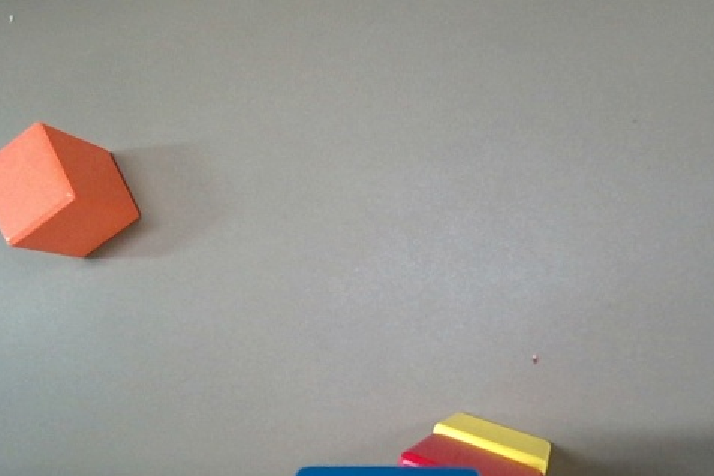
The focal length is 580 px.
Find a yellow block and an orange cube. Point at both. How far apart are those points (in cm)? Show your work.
Yellow block: at (512, 443), depth: about 26.1 cm
Orange cube: at (54, 187), depth: about 30.5 cm
Gap in the image plane: about 26.8 cm
Depth gap = 30.5 - 26.1 = 4.4 cm
Straight-line distance = sqrt(gap in the image plane^2 + depth gap^2) = sqrt(26.8^2 + 4.4^2) = 27.2 cm
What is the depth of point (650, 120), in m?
0.28
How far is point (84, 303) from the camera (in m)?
0.35
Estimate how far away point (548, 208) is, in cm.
28.9
